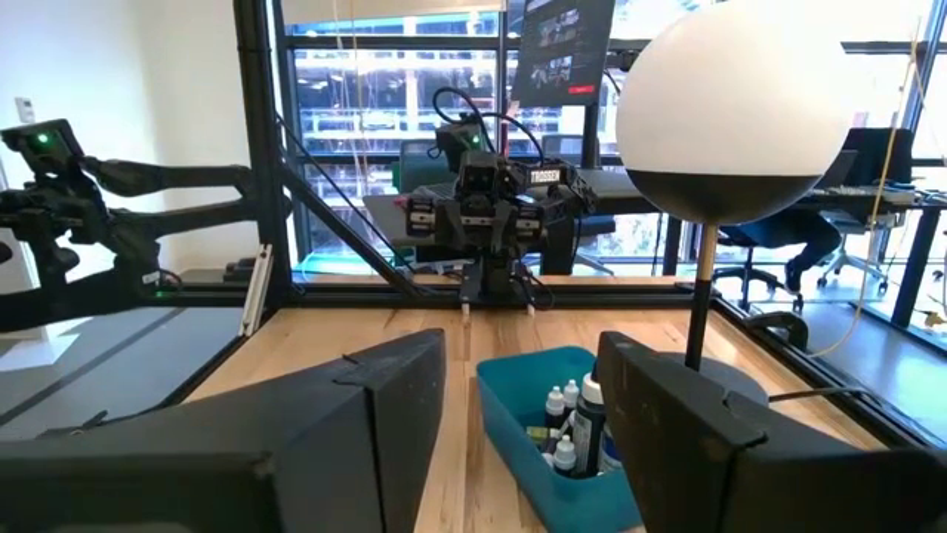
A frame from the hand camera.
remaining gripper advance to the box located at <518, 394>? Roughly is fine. Still 322 millimeters.
